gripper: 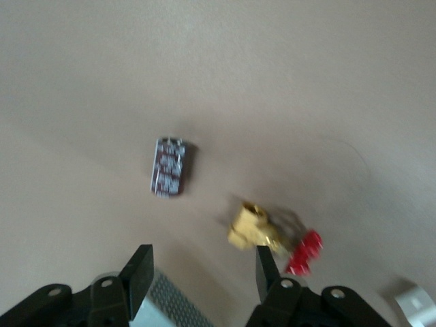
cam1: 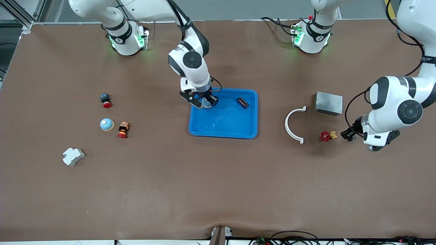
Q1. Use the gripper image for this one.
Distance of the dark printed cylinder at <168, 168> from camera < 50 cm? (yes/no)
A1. Yes.

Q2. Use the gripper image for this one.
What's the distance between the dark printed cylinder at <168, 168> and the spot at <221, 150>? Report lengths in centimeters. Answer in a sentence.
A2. From the dark printed cylinder at <168, 168> to the spot at <221, 150> it is 4.9 cm.

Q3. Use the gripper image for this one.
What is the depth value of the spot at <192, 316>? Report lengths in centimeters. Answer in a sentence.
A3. The image puts the spot at <192, 316> at a depth of 27.1 cm.

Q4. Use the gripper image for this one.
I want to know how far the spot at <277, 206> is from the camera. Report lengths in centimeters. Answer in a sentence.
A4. Measured from the camera, the spot at <277, 206> is 23.9 cm away.

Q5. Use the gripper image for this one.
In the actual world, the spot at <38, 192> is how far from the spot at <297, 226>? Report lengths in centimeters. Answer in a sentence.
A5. Going straight from the spot at <38, 192> to the spot at <297, 226> covers 26.5 cm.

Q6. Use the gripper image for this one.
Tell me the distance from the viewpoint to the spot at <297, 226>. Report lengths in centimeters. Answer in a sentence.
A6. The distance from the camera to the spot at <297, 226> is 24.0 cm.

